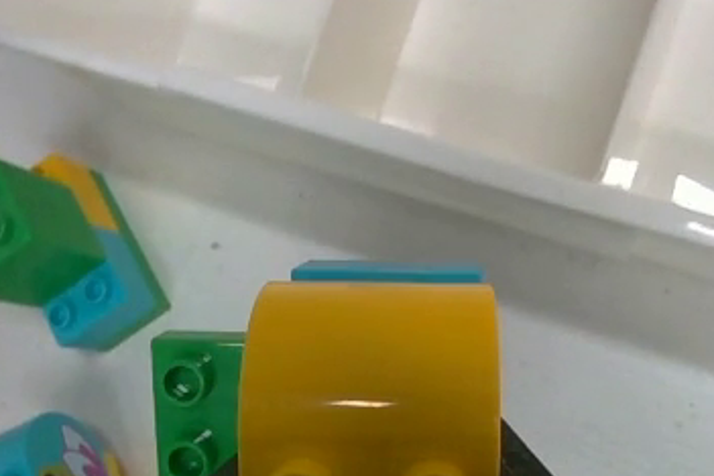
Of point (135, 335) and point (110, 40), point (135, 335) is lower.
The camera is 10.6 inches above the work surface.
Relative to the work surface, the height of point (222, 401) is 5.0 inches.
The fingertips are 4.9 inches off the work surface.
